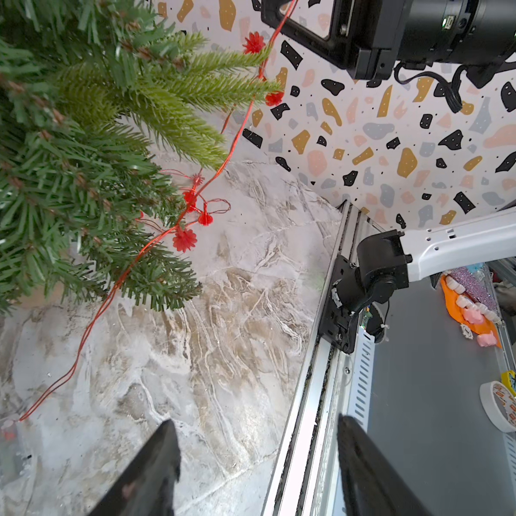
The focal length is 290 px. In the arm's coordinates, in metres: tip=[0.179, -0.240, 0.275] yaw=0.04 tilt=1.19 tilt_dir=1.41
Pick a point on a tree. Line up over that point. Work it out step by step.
Tree: at (6, 170)
Spot straight below the gripper: (139, 486)
Gap right in the image ≈ -0.126 m
Gap up in the image ≈ 0.110 m
Image right, in the arm's axes = (cos(yaw), sin(yaw)) = (cos(0.04), sin(0.04)) = (0.999, 0.040)
Image up, in the arm's axes = (-sin(yaw), cos(yaw)) = (-0.040, 0.999)
Move = gap right * image right + gap up * image up = -0.126 * (0.999, 0.040) + 0.110 * (-0.040, 0.999) = (-0.130, 0.105) m
Target = tip + move = (0.179, -0.240) + (-0.130, 0.105) = (0.049, -0.135) m
Distance to move = sqrt((-0.130)^2 + 0.105^2) = 0.167 m
Already lined up (within 0.02 m)? 0.167 >= 0.02, so no
